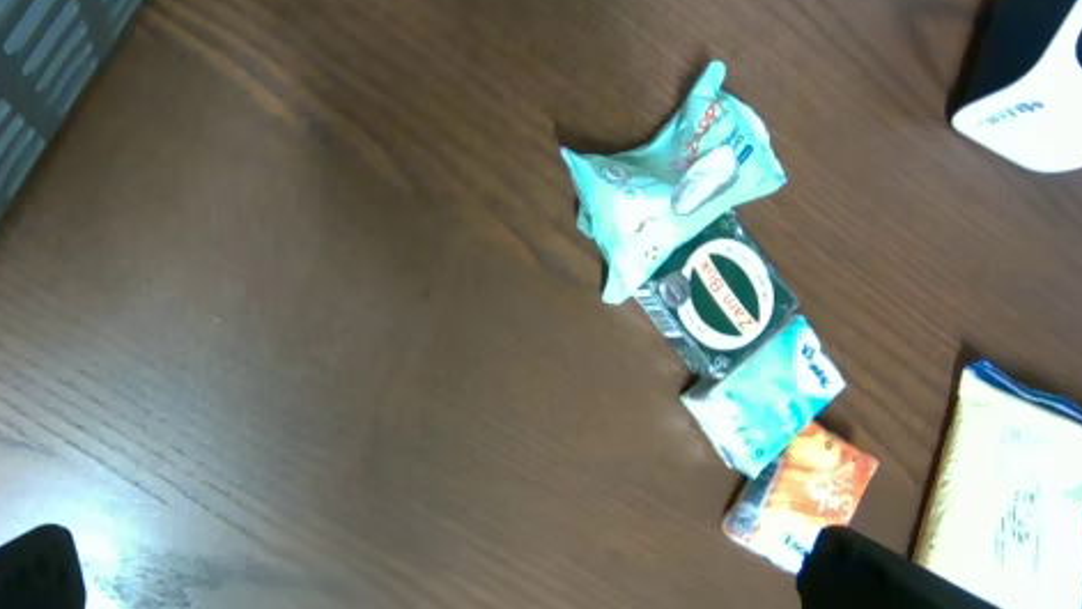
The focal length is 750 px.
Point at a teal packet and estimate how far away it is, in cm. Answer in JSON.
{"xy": [655, 189], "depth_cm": 35.5}
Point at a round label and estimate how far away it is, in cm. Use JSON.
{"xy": [729, 306], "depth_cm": 37.6}
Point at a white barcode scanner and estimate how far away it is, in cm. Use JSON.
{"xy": [1060, 102], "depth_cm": 39.0}
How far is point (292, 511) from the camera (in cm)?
34.9
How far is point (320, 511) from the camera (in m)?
0.35
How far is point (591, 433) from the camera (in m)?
0.38
